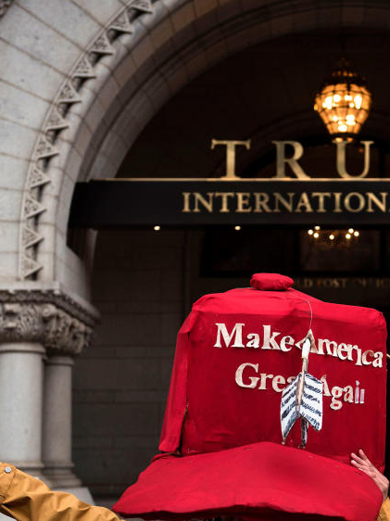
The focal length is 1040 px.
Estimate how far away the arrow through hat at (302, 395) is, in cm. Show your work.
Endpoints: (307, 332), (304, 446)
Physical span ~ 36.3 cm
Span in the image = sqrt((307 - 304)**2 + (446 - 332)**2) = 114 px
Depth = focal length * physical span / span in the image = 1040 * 36.3 / 114 = 331.2 cm
